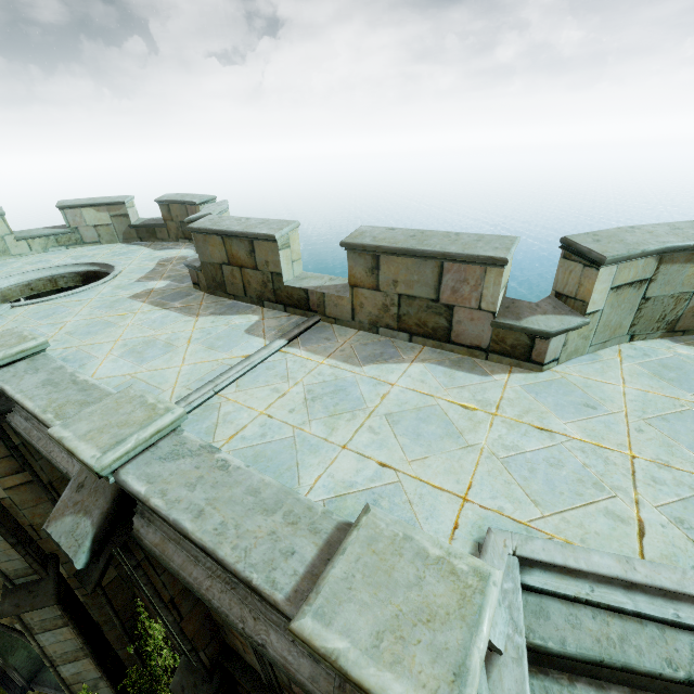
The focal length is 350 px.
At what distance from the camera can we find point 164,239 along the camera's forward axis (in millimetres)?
12641

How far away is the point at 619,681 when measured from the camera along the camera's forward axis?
2.26m

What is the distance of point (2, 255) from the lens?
37.4 ft

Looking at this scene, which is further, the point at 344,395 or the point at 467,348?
the point at 467,348

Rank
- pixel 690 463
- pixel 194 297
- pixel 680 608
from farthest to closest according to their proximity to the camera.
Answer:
1. pixel 194 297
2. pixel 690 463
3. pixel 680 608

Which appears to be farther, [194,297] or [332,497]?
[194,297]

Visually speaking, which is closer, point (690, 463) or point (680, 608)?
point (680, 608)

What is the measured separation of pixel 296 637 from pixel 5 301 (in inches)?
482

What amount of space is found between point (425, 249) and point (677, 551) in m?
3.68

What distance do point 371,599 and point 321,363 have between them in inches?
128

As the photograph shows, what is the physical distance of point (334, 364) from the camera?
495cm

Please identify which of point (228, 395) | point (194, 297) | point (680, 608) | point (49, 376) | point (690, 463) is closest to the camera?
point (680, 608)

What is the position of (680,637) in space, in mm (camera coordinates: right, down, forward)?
(2151, 1871, 2238)

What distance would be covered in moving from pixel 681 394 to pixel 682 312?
1.62m

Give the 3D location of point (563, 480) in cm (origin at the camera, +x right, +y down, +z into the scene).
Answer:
(194, 120, 311)

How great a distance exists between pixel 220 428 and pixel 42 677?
1277cm

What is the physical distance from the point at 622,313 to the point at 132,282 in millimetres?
10016

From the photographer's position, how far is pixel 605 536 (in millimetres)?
2664

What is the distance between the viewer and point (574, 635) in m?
2.28

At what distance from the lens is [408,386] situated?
174 inches

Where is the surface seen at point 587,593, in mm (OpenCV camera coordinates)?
(1663, 1708, 2402)

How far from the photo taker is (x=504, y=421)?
3.79m

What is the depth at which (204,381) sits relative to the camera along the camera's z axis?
4754 millimetres
